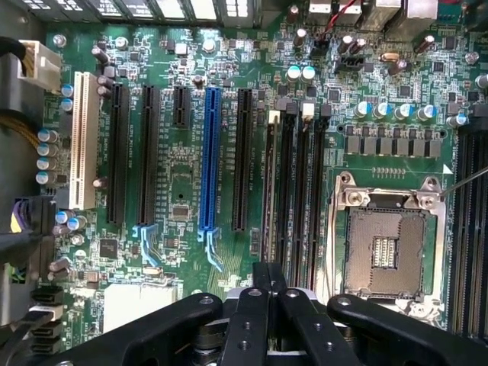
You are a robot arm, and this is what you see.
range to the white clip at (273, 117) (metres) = 0.18
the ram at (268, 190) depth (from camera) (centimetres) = 20
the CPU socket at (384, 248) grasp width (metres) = 0.05
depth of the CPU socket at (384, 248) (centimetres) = 19
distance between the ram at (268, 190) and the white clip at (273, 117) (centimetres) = 5
